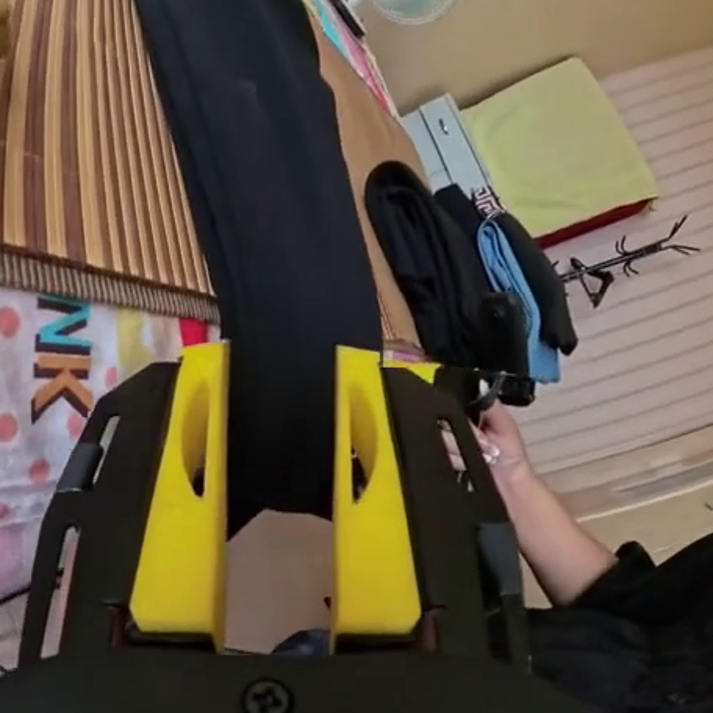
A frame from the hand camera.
pixel 125,182 z-depth (millimetres): 184
pixel 193,685 depth (from camera) (millimetres): 44
camera-to-pixel 557,401 distance (millimetres): 2837
range to pixel 584,307 (millimetres): 2707
